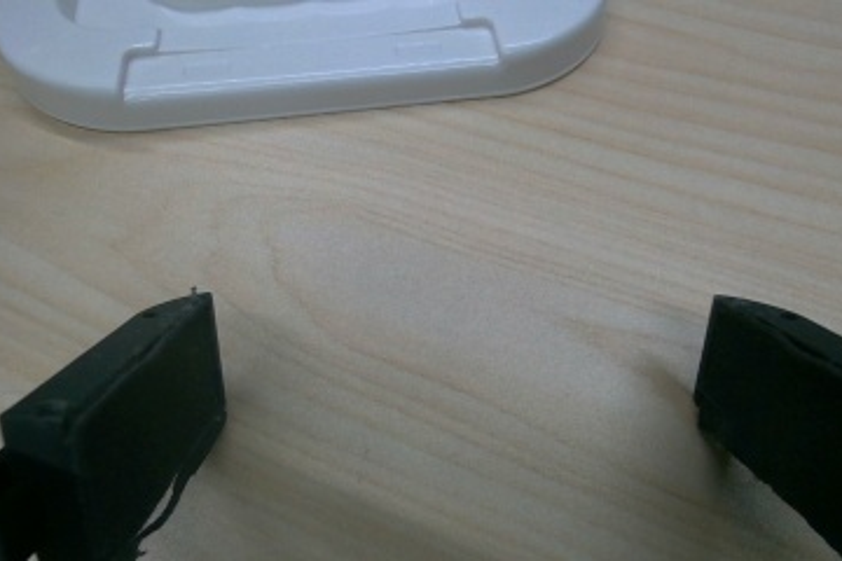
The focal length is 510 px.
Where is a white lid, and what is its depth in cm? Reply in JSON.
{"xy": [129, 64], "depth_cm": 12.6}
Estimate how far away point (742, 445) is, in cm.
7.6
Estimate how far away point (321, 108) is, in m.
0.130
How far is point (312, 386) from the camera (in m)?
0.099
